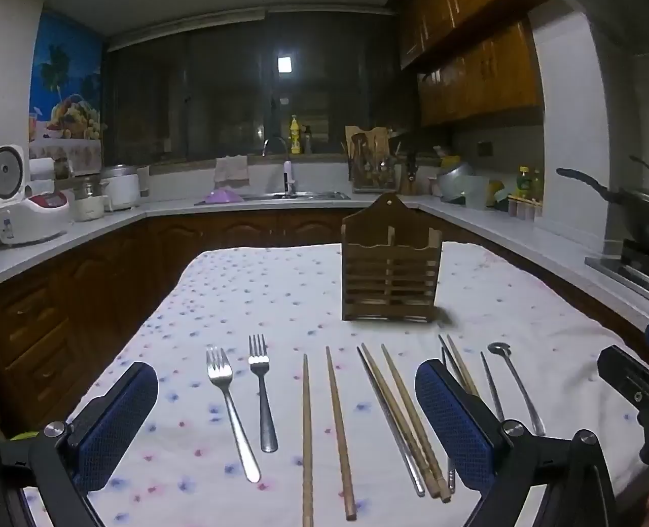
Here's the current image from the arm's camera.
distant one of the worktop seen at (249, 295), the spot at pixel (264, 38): spot at pixel (264, 38)
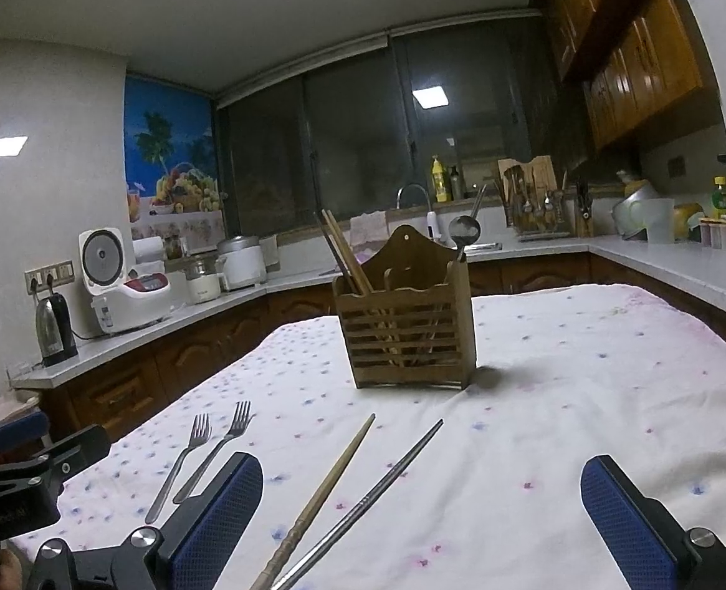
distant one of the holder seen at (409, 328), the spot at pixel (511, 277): spot at pixel (511, 277)
